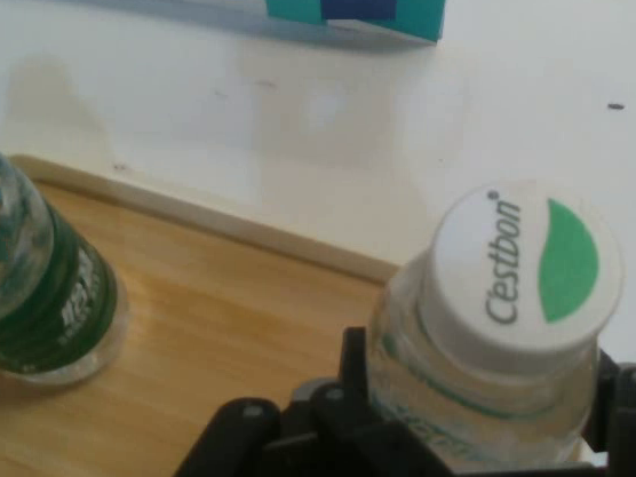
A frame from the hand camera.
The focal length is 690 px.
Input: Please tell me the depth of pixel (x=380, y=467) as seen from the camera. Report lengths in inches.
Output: About 4.0 in
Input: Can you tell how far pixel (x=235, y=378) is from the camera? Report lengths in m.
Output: About 0.317 m
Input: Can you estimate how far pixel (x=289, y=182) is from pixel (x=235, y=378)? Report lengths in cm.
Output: About 10.3 cm
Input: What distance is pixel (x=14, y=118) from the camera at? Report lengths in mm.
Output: About 373 mm
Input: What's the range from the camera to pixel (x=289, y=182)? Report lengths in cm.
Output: About 35.4 cm
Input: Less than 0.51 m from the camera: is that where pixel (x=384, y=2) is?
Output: Yes
